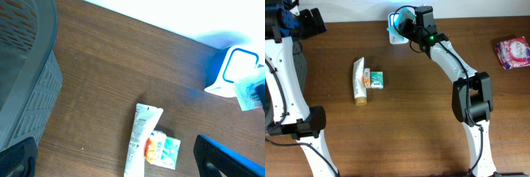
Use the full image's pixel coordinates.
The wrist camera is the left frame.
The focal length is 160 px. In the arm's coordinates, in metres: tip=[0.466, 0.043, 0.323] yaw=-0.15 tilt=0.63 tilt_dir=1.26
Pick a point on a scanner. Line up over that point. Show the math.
Scanner: at (239, 66)
Where the gripper would land: (101, 121)
Error right in the picture ≈ 0.342 m
Error up in the picture ≈ 0.142 m
Picture right, in the arm's axes = (cos(yaw), sin(yaw)) = (cos(-0.15), sin(-0.15)) = (0.989, -0.149)
Picture up, in the arm's axes = (-sin(yaw), cos(yaw)) = (0.149, 0.989)
Move = error right · picture right + error up · picture up = 0.342 · (0.989, -0.149) + 0.142 · (0.149, 0.989) = (0.359, 0.089) m
New position = tip + move = (0.466, 0.043) + (0.359, 0.089) = (0.825, 0.132) m
Length of the move = √(0.359² + 0.089²) = 0.370 m
Lined up before moving (within 0.02 m)? 0.370 ≥ 0.02, so no
